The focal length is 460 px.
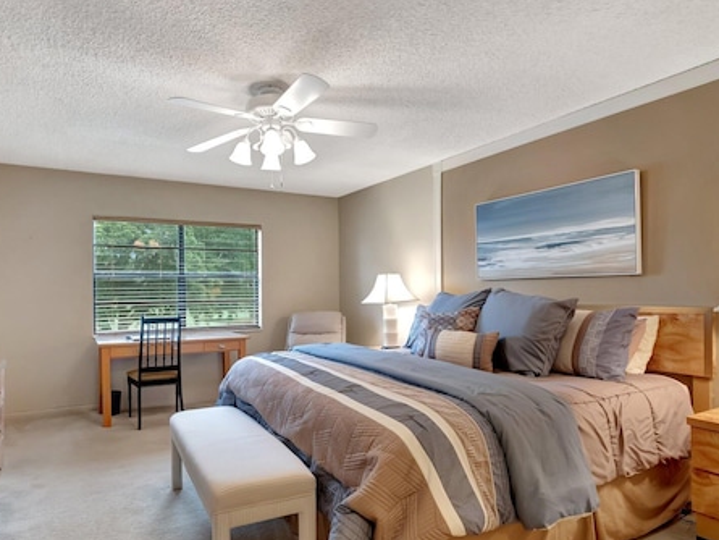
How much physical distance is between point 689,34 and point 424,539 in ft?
8.36

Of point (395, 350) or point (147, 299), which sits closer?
point (395, 350)

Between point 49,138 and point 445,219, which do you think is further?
point 445,219

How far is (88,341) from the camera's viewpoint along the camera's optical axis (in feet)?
14.3

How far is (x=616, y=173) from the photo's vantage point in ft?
10.2

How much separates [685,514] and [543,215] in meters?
1.97

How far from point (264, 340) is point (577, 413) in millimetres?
3943

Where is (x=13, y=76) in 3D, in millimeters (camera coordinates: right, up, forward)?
(-1917, 1067, 2443)

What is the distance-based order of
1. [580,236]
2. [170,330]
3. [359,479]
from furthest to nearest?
[170,330] → [580,236] → [359,479]

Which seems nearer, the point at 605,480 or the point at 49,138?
the point at 605,480

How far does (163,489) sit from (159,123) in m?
2.44

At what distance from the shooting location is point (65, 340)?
4249 mm

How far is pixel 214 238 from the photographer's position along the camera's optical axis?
5181mm

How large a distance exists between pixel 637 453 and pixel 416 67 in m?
2.20

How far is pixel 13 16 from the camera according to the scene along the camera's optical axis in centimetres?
194

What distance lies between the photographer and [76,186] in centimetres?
439

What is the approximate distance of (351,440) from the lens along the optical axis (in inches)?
69.8

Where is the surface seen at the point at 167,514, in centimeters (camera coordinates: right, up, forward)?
(-105, -133, 233)

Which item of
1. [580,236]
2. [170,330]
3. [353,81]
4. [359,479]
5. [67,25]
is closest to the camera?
[359,479]

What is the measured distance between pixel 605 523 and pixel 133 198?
15.4ft

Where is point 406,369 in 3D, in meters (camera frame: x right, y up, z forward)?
(0.24, -0.54, 2.51)

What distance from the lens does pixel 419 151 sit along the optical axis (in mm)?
4134

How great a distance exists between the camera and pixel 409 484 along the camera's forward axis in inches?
62.5
